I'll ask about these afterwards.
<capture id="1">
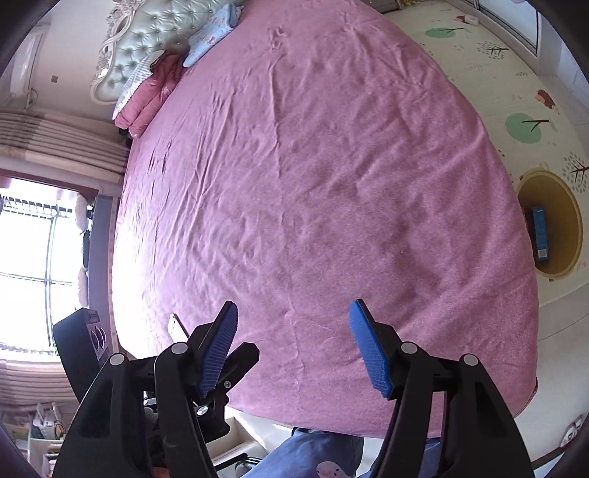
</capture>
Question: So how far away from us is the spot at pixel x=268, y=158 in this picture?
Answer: 17.7 inches

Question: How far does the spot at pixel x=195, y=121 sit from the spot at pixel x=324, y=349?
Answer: 34.0 inches

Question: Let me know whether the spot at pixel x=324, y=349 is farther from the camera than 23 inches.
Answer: No

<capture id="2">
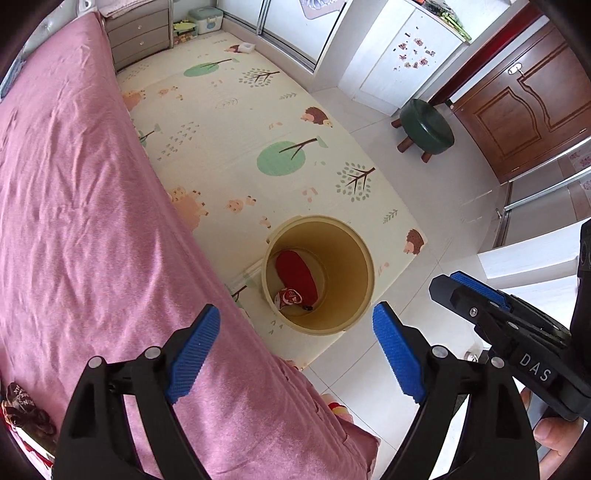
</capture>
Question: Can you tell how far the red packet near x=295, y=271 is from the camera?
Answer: 29.4 inches

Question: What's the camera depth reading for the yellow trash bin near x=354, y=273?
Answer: 24.3 inches

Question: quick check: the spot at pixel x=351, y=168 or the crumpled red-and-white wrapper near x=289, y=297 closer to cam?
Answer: The crumpled red-and-white wrapper near x=289, y=297

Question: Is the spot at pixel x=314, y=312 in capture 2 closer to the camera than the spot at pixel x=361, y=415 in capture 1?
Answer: No

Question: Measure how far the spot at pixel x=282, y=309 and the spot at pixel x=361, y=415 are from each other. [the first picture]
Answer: 8.8 inches

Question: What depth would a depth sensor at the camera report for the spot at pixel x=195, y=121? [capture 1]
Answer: 28.2 inches

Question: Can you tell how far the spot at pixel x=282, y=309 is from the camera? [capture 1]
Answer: 15.0 inches

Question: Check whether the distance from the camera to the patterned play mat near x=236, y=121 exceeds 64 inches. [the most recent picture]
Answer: No

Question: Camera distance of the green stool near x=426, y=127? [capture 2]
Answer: 34.7 inches

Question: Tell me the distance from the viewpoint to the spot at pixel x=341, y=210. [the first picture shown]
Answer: 13.4 inches

